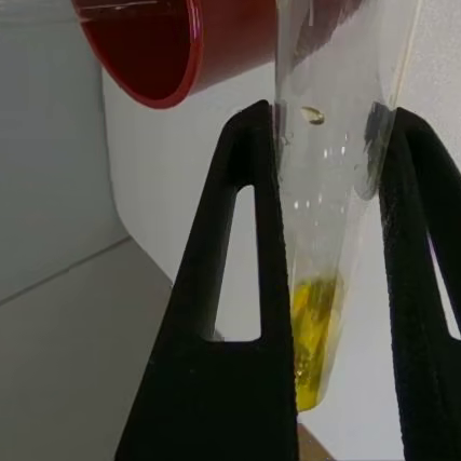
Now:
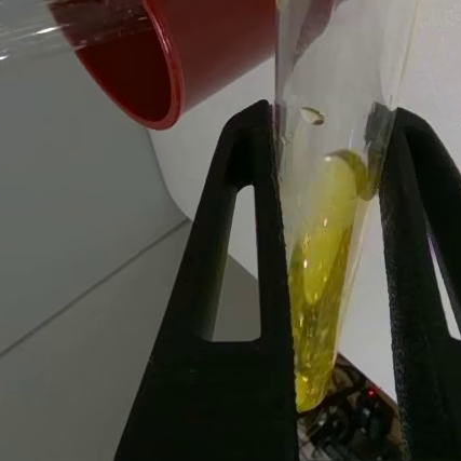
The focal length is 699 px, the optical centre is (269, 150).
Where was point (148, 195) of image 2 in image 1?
[94, 208]
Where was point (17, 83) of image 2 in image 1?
out of view
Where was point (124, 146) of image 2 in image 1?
[81, 152]
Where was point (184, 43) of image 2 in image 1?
[209, 21]
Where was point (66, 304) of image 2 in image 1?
out of view
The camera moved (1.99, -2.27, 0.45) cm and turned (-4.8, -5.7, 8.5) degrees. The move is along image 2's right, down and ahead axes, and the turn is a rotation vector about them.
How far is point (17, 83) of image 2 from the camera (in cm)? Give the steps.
Match in image 1: out of view, so can't triangulate
Estimated depth ≈ 44.3 cm
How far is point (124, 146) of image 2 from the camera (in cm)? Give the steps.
Match in image 1: (81, 152)
Lens distortion: small
With the camera's turn undone = (81, 152) rotated by (4.8, 5.7, -8.5) degrees = (151, 116)
Disparity in y = 116 - 146 = -30 px
Pixels from centre = 116 - 150 = -34 px
Depth = (focal length * move down - pixels from centre * move ahead) / disparity = (699 * (-2.27) - (-34) * 0.45) / (-30) = (-1586.73 - (-15.3)) / (-30) = -1571.43 / (-30) = 52.4 cm
